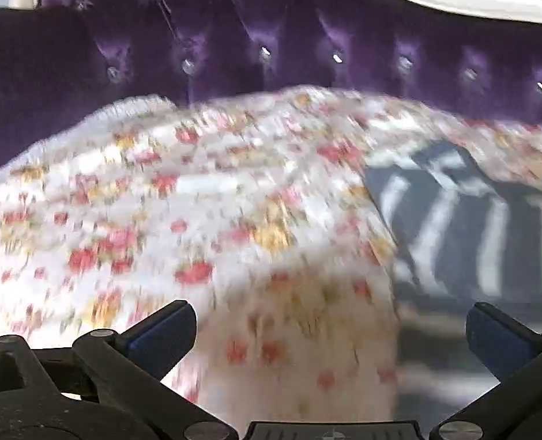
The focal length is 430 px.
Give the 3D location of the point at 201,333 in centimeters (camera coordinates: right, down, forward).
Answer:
(-3.7, 5.9, 21.8)

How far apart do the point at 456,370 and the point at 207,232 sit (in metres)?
0.183

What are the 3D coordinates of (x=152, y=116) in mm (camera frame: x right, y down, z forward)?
(-137, -116, 468)

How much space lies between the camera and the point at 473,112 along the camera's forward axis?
49.5cm

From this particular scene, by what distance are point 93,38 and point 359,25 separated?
1.130 feet

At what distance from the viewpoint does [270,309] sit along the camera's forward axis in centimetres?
21.9

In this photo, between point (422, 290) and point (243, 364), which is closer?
point (243, 364)

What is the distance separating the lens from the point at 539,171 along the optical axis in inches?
13.85

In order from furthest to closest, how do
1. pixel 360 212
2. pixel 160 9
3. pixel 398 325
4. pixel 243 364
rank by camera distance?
1. pixel 160 9
2. pixel 360 212
3. pixel 398 325
4. pixel 243 364

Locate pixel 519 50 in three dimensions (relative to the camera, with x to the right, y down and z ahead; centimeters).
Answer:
(30.4, -21.3, 44.1)

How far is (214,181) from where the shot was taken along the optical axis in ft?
1.121

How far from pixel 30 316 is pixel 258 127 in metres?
0.279

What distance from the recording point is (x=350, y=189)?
0.333 metres

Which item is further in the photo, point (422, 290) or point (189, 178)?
point (189, 178)

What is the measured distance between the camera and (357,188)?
0.334m

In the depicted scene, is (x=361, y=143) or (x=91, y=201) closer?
(x=91, y=201)

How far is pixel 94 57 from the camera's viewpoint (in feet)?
1.619

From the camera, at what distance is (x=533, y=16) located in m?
0.430

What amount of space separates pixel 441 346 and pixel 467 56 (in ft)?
1.371

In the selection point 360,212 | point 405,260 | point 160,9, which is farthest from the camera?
point 160,9

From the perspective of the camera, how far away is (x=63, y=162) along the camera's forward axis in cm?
36.3

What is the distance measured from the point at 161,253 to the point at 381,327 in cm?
14.8

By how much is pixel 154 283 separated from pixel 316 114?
0.272 m
